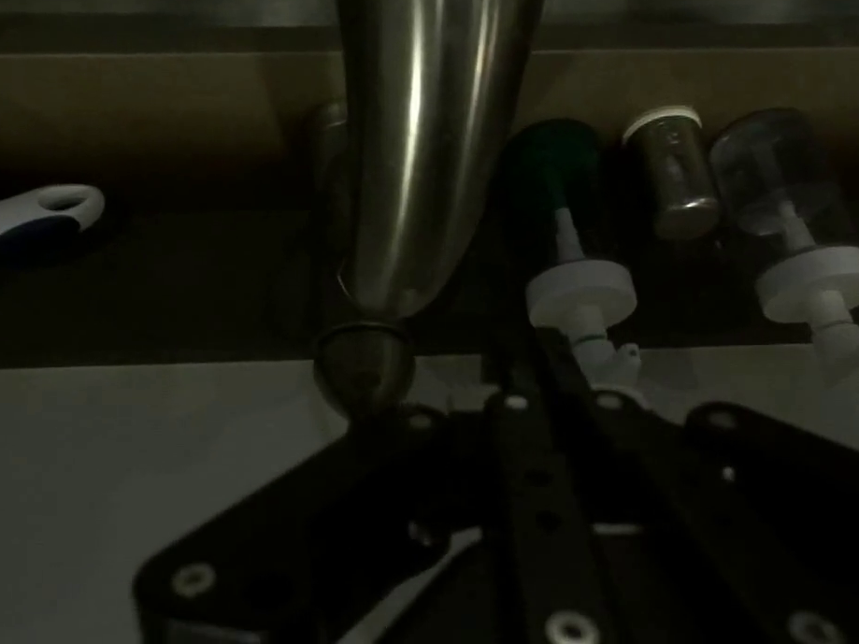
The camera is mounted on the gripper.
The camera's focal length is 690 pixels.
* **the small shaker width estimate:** 34 mm
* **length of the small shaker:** 79 mm
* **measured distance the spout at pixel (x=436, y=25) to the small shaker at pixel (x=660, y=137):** 293 mm
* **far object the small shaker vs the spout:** the small shaker
